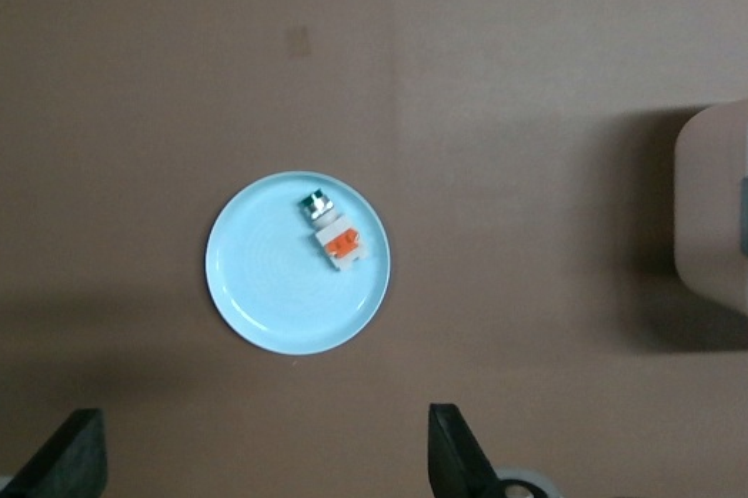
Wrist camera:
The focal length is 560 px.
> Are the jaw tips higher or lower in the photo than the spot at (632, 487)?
Higher.
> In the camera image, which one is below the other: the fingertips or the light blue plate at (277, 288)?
The fingertips.
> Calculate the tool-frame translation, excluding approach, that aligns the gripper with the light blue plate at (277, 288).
2.1 centimeters to the left, 5.5 centimeters down.
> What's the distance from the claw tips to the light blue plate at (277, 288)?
Roughly 40.5 centimeters.
